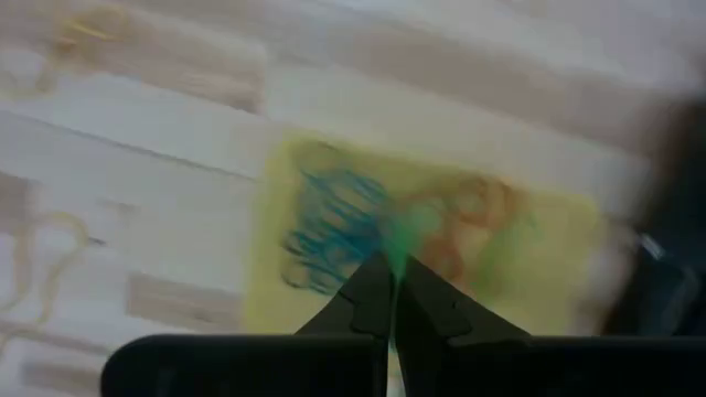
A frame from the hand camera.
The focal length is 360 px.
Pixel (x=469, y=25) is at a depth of 231 mm.
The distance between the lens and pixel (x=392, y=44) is 234 mm.
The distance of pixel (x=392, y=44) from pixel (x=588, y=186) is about 174 mm.
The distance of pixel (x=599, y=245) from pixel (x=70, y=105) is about 393 mm.
